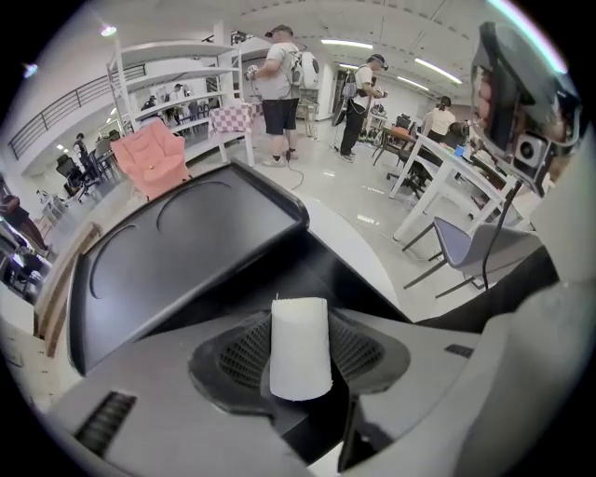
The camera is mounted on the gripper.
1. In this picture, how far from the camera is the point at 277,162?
1.67 m
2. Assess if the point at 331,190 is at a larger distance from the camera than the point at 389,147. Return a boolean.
false
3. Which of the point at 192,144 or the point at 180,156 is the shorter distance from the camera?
the point at 180,156
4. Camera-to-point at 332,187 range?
1.47 m
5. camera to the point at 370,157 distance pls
2.19 m
